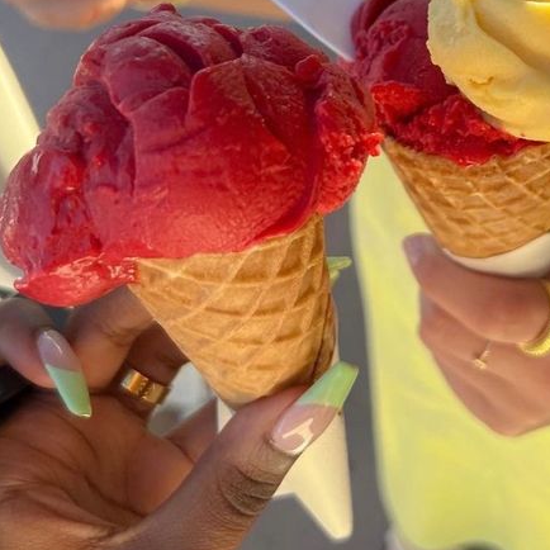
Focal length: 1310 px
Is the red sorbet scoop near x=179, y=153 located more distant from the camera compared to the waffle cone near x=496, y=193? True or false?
false
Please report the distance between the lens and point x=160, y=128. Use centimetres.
30.8 cm
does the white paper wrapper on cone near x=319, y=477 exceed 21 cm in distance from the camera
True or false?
true
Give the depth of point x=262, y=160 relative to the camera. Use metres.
0.313 m
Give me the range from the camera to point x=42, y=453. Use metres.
0.378 m
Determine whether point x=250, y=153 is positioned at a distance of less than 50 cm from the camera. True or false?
true
